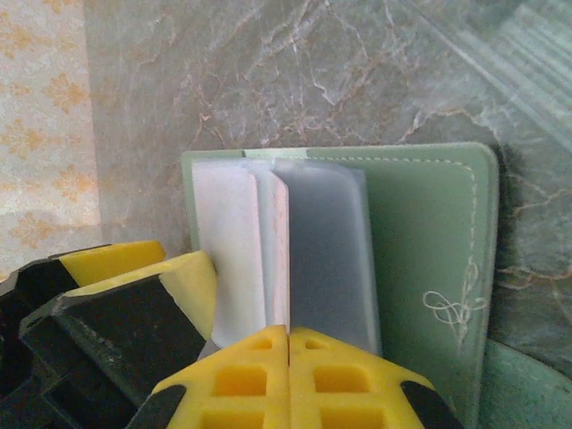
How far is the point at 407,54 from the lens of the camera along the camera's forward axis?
8.4 centimetres

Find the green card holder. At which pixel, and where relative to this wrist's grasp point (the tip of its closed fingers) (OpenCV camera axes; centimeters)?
[420, 223], offset (3.1, -3.2, -1.1)

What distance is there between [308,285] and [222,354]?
0.04m

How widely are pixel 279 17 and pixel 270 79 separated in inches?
0.85

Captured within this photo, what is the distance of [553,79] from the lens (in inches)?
2.41

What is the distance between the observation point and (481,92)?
7.1 centimetres

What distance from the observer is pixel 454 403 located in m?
0.08

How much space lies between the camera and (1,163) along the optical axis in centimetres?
51.1

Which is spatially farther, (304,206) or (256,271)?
(256,271)

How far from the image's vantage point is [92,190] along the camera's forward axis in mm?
585

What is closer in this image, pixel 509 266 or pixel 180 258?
pixel 509 266

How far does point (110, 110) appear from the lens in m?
0.41

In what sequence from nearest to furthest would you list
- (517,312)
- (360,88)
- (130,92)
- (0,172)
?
1. (517,312)
2. (360,88)
3. (130,92)
4. (0,172)

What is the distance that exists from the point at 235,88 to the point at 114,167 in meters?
0.33

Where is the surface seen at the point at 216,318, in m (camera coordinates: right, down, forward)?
(-0.038, 0.055, 0.181)

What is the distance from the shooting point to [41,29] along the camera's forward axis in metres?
0.51

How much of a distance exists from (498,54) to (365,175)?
0.04 meters

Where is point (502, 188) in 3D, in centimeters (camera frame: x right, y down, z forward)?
(4.3, -0.5, 7.0)
